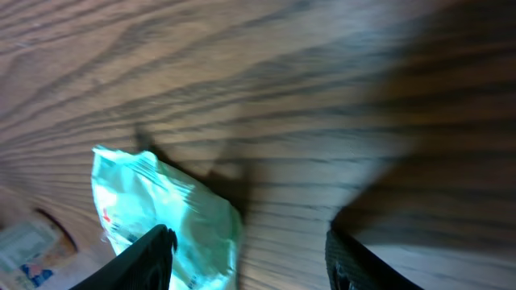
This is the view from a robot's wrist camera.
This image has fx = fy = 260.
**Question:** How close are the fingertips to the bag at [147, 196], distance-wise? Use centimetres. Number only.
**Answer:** 5.2

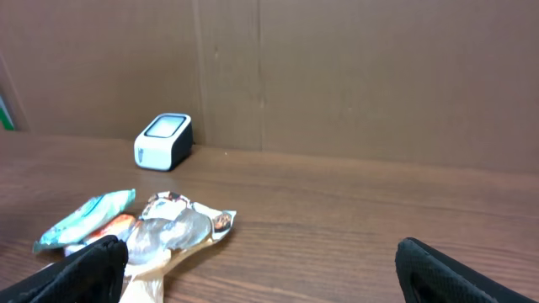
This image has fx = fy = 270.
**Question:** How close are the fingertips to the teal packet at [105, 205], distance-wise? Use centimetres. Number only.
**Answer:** 36.9

